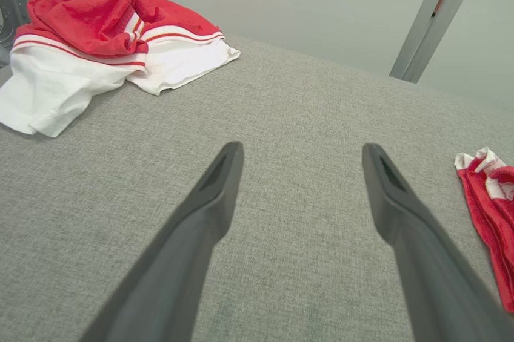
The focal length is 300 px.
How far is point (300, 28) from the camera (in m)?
0.70
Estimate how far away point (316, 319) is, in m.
0.16
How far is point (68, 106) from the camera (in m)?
0.22
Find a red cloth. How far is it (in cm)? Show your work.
Pixel: (98, 20)
Opposite edges: (31, 20), (210, 23)
Span in the image = sqrt((210 - 31)^2 + (23 - 20)^2) = 179 px
True span ≈ 19.3 cm
Depth = focal length * true span / span in the image = 300 * 19.3 / 179 = 32.3 cm
